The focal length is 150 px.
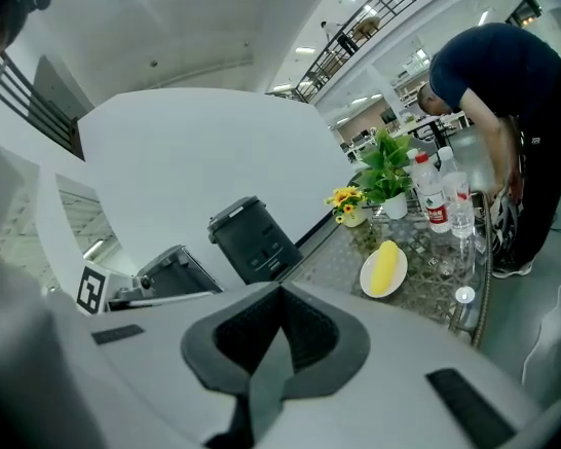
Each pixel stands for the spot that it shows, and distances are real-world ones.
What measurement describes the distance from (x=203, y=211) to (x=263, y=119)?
1.662 m

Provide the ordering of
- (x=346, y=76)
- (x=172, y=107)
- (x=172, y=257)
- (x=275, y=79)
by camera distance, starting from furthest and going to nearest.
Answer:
(x=275, y=79), (x=346, y=76), (x=172, y=107), (x=172, y=257)

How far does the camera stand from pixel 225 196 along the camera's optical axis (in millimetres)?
1878

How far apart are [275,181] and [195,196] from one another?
1098mm

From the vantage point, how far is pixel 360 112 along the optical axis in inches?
170.00

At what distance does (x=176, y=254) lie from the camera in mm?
1142

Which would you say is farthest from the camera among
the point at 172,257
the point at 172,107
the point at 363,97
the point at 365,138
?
the point at 365,138

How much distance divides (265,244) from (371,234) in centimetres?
95.4

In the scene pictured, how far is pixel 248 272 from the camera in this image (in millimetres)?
1322

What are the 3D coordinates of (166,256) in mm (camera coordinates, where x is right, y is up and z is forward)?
(-880, -262, 1057)

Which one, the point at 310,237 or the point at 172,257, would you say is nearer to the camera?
the point at 172,257

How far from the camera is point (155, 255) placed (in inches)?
61.34

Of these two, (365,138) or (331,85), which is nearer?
(331,85)

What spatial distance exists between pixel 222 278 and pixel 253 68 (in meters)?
5.700

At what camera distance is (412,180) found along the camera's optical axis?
36.9cm

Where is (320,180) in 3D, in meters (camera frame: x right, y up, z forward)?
(0.668, 0.740, 2.491)

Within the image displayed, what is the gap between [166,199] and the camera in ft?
5.236

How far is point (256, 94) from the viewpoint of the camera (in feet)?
6.826

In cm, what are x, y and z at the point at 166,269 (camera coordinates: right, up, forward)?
(-85.5, -35.6, 101.8)

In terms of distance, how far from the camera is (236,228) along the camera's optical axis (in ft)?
4.185

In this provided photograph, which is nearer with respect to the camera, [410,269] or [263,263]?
[410,269]

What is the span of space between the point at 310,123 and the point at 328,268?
2.836 meters

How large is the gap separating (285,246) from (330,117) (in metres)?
5.463
